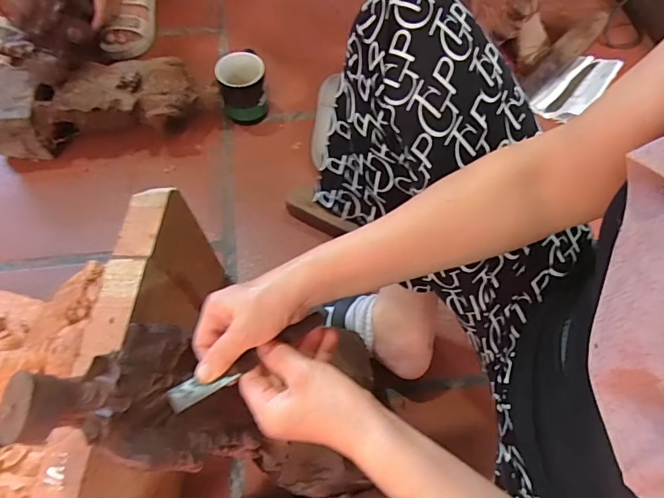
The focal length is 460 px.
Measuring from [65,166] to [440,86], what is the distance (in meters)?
0.672

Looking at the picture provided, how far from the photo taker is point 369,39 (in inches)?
16.21

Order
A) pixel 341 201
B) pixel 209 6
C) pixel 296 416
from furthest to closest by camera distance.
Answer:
pixel 209 6, pixel 341 201, pixel 296 416

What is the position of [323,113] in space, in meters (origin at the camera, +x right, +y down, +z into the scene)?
(-0.015, -0.236, 0.792)

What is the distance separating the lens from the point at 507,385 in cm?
38.5

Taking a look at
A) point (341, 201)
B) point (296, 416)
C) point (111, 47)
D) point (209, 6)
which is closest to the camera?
point (296, 416)

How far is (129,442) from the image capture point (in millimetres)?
343

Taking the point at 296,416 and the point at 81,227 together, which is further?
the point at 81,227

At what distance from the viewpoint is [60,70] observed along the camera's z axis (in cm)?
72.3

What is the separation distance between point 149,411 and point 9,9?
717 mm

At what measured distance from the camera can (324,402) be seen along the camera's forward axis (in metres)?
0.330

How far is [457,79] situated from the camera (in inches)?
15.27

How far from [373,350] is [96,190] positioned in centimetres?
53.6

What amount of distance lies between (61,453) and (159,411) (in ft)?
0.296

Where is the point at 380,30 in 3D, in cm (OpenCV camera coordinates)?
(4.2, -19.1, 40.0)

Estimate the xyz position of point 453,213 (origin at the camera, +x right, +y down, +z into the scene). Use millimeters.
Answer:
(91, -26, 340)

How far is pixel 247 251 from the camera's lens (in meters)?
0.717

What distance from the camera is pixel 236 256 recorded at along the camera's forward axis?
0.711m

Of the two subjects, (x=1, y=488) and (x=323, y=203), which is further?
(x=323, y=203)

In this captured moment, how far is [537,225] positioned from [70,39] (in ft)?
2.597

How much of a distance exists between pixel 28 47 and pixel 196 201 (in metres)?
0.318

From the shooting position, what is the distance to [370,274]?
0.366 m

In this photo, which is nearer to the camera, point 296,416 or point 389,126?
point 296,416
